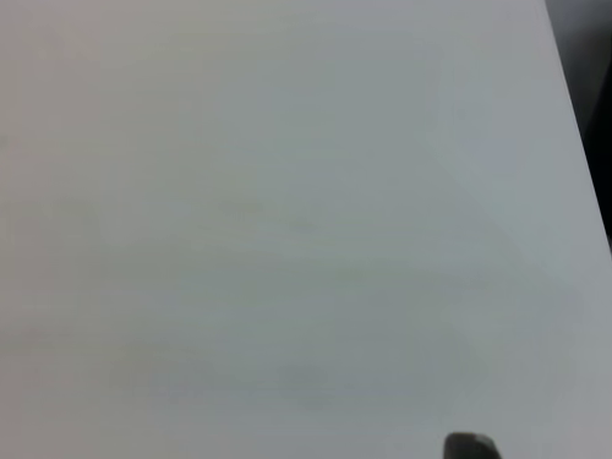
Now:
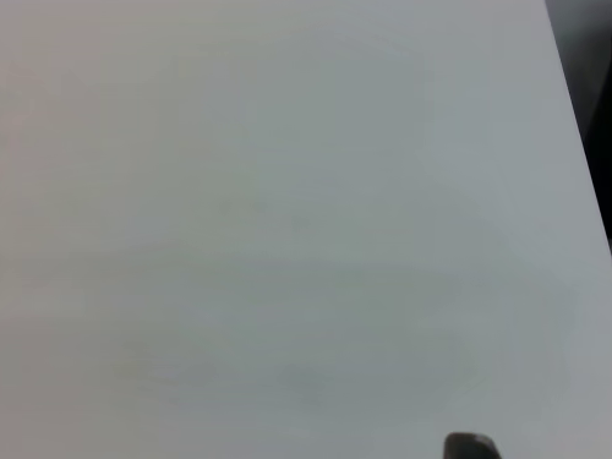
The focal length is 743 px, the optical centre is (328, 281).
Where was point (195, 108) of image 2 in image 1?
[195, 107]
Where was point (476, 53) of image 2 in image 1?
[477, 53]
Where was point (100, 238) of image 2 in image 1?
[101, 238]
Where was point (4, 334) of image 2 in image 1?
[4, 335]
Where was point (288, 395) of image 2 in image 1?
[289, 397]
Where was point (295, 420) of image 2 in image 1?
[296, 421]
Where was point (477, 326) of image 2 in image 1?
[478, 328]
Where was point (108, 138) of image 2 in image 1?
[108, 138]
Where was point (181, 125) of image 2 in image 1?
[182, 124]
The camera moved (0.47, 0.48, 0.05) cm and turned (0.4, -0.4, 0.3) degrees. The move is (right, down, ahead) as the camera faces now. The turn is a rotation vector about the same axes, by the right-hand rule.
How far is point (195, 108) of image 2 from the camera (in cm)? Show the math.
Match in image 1: (195, 107)
Lens distortion: small
Without the rotation = (195, 107) rotated by (-0.4, 0.4, -0.3) degrees = (200, 113)
Shift in x = 200 - 195 = 5 px, too small to triangulate
Depth by eye ≈ 61.5 cm
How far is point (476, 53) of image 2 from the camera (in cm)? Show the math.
Match in image 1: (477, 53)
Lens distortion: small
Without the rotation = (477, 53) rotated by (-0.4, 0.4, -0.3) degrees = (481, 58)
Shift in x = 481 - 476 = 5 px, too small to triangulate
Depth by eye ≈ 67.6 cm
